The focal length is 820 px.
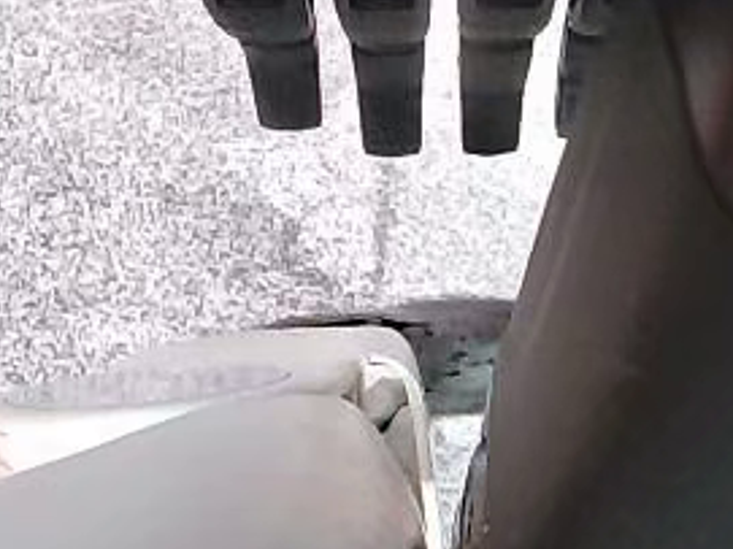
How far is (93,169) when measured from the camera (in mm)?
519

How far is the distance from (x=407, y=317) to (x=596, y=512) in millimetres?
400

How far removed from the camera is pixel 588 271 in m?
0.06

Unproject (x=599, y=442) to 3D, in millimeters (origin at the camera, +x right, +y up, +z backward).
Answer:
(19, -14, -67)

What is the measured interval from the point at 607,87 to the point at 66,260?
1.619 ft

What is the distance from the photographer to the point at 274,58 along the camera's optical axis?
0.14m

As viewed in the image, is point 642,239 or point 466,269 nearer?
point 642,239

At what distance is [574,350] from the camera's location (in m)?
0.07

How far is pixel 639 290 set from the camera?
0.194 feet

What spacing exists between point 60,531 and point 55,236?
0.46m

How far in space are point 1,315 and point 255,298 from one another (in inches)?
5.98

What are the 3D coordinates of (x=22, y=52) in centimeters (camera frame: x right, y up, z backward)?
(-22.0, 14.3, -53.3)

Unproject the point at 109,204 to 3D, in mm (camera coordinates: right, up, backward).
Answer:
(-157, 44, -515)

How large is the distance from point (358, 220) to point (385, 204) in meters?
0.02

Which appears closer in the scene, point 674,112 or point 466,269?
point 674,112

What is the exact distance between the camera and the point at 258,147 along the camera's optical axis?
511 mm

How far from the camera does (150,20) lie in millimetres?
528

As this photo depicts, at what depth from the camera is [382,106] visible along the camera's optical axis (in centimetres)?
16.4

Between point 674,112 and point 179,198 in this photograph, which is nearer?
point 674,112

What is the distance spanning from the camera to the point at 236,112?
0.52 metres

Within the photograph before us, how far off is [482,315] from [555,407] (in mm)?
384
